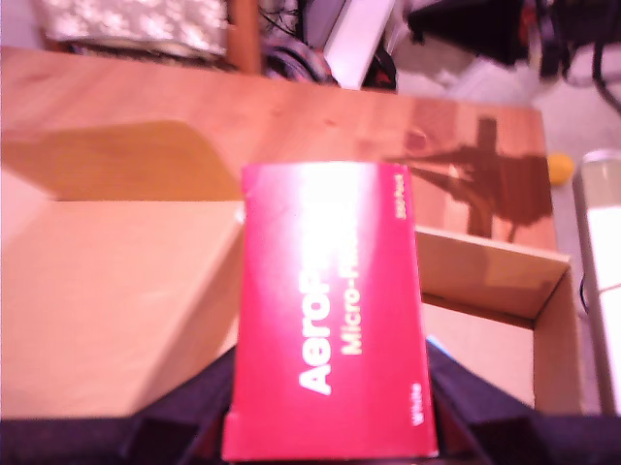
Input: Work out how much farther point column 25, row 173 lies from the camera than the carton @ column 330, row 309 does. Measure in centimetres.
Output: 27.6 cm
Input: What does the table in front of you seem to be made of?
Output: The table seems to be made of wood.
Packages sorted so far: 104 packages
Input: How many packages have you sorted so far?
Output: I have sorted 104 packages so far.
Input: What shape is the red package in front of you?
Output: A rectangular box
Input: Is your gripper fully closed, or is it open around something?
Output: Open around something
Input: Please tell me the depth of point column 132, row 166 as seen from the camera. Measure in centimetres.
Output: 32.0 cm
